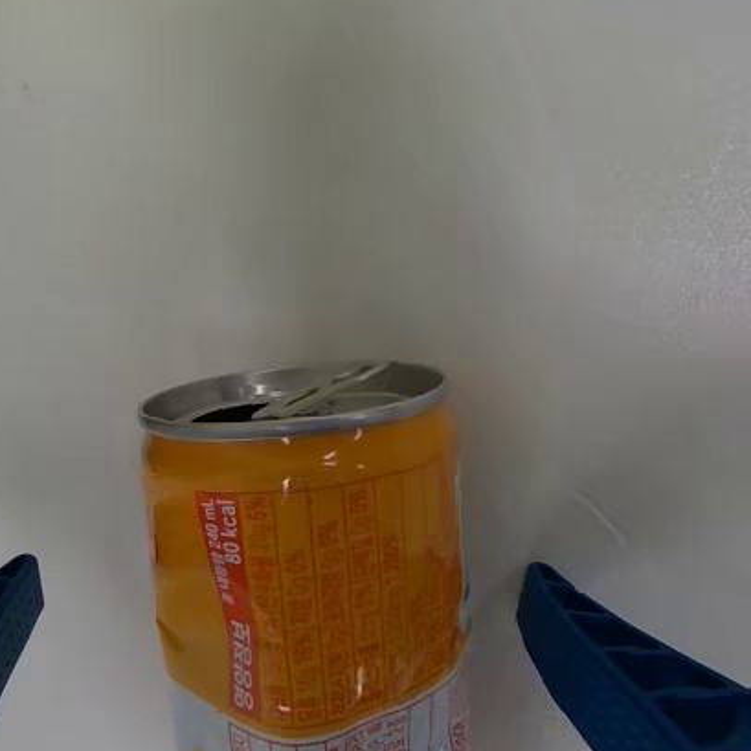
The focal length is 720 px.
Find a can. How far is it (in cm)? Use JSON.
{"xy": [313, 597], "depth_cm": 9.9}
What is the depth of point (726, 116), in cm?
11.4
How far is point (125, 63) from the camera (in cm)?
15.3
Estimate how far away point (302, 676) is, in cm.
10.0
